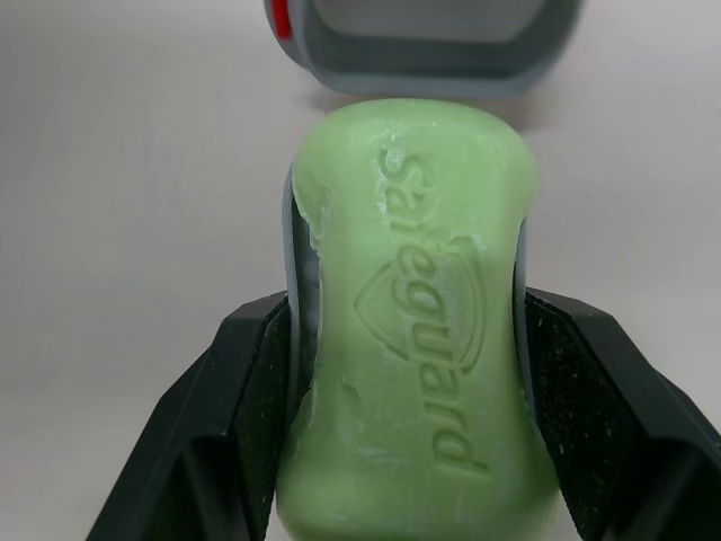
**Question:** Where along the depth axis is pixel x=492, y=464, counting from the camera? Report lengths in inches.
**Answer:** ~2.7 inches

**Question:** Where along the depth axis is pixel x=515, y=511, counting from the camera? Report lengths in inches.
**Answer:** ~2.7 inches

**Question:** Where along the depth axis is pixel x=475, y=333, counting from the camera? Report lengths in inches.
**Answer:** ~2.9 inches

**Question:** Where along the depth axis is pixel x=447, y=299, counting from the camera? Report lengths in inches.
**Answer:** ~2.9 inches

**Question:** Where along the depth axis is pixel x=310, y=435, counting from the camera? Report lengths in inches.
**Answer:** ~2.9 inches

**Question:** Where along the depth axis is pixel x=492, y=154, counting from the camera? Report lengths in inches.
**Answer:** ~3.3 inches

